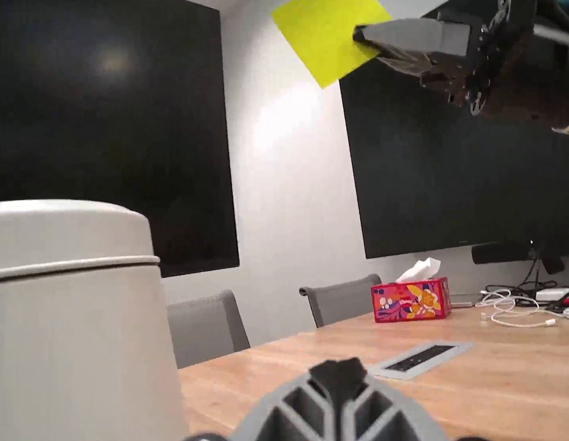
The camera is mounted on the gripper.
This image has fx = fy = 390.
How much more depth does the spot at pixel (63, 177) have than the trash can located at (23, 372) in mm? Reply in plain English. The spot at pixel (63, 177) is more remote from the camera than the trash can located at (23, 372) by 246 mm.
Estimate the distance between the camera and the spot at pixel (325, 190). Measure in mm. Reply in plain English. Measured from the camera, the spot at pixel (325, 190) is 2257 mm away.
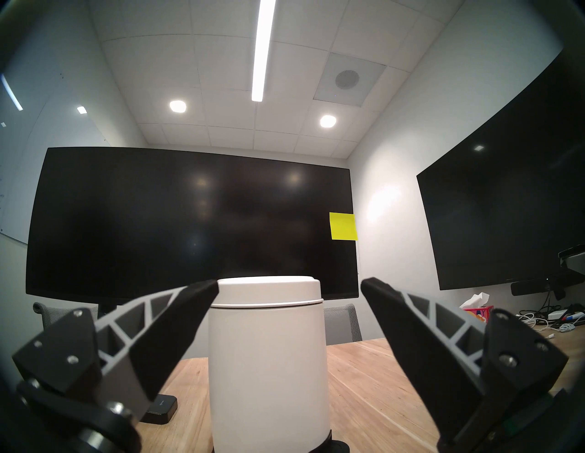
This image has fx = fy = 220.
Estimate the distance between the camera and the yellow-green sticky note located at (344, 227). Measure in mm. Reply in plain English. Measured from the camera, the yellow-green sticky note located at (344, 227) is 589 mm away.
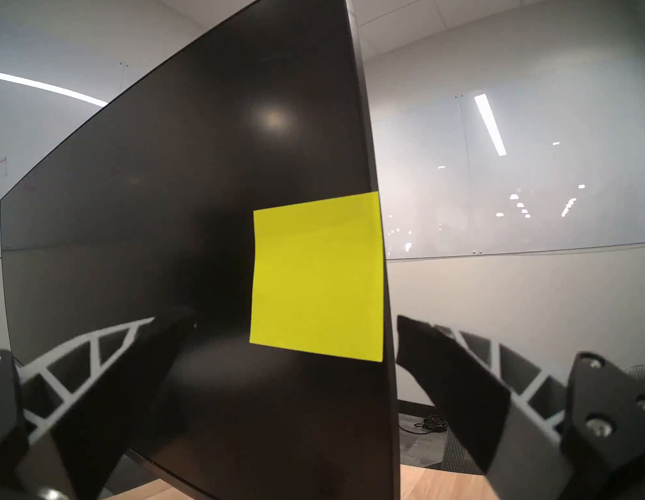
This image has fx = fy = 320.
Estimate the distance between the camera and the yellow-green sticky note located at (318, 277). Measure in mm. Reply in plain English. Measured from the camera, the yellow-green sticky note located at (318, 277) is 159 mm away.
